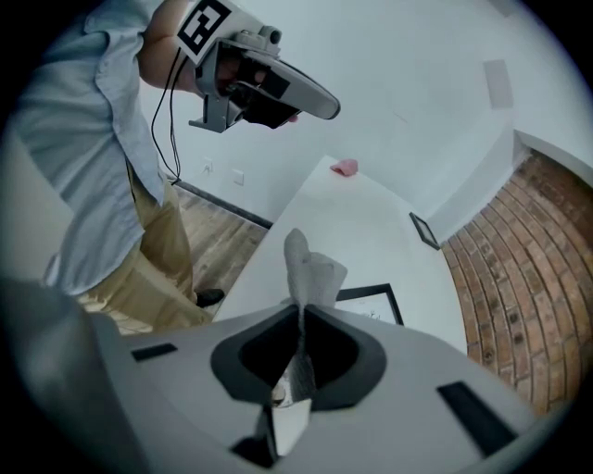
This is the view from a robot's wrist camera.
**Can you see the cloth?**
yes

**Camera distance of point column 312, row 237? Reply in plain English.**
Around 23.1 cm.

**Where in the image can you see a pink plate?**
I can't tell, because I don't see any pink plate.

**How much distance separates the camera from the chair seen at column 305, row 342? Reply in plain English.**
The camera can't see the chair from here.

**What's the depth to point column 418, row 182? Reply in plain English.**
57.4 cm or so.

